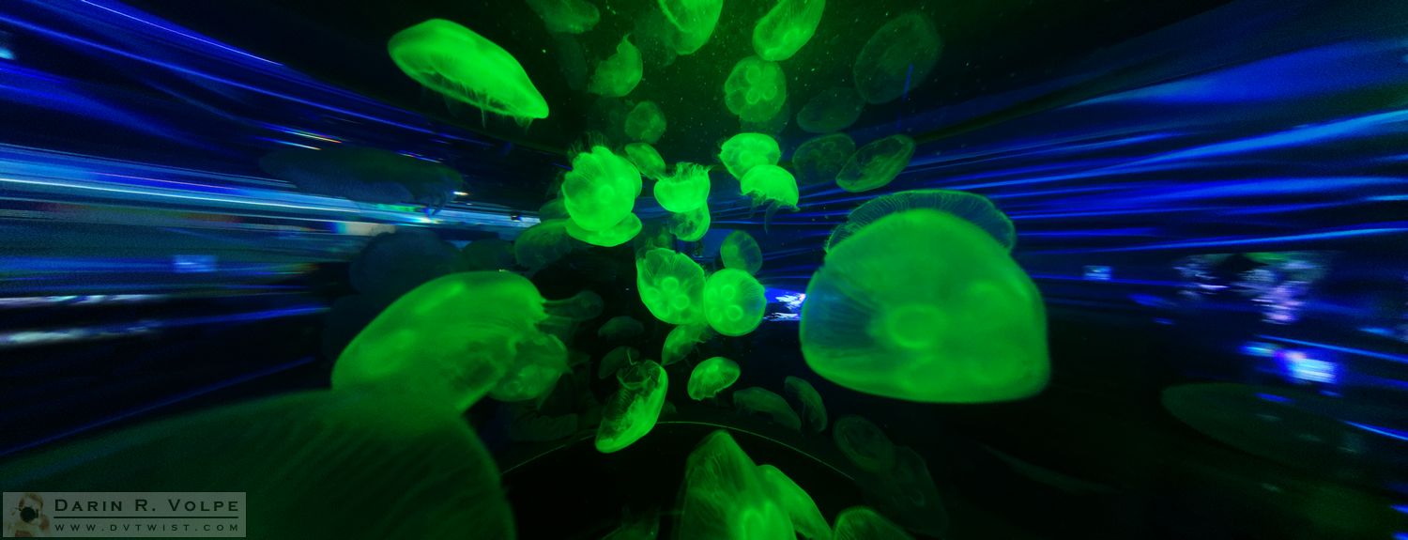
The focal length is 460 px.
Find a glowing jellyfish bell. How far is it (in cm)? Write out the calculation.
Position in the image: (926, 314)
Edges: (808, 291), (1045, 336)
Apparent size = sqrt((1045 - 808)^2 + (336 - 291)^2) = 241 px
Physical size ≈ 19.0 cm
Distance = focal length * physical size / apparent size = 460 * 19.0 / 241 = 36.3 cm
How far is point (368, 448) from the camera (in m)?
0.33
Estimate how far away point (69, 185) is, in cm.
36.0
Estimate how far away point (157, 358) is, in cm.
38.1
